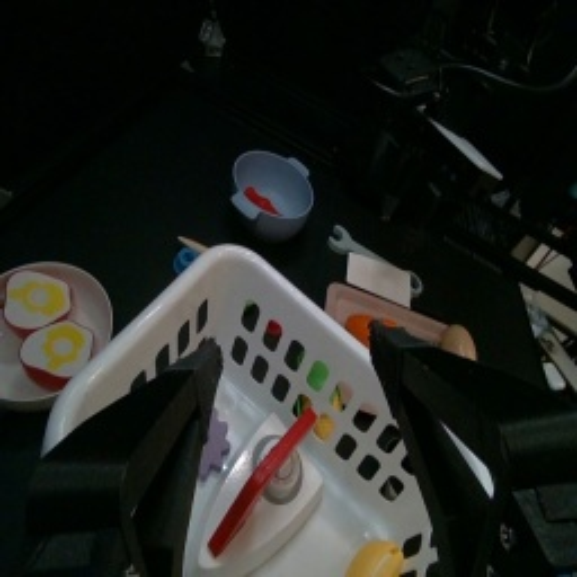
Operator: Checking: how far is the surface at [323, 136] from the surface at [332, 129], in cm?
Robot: 2.2 cm
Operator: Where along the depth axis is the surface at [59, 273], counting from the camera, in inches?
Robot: 15.4 in
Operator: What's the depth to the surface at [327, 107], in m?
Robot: 0.751 m
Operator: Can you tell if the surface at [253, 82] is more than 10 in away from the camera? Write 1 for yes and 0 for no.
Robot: 1
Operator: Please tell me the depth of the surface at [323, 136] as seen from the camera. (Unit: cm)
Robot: 75.5 cm
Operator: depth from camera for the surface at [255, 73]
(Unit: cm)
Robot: 75.9 cm
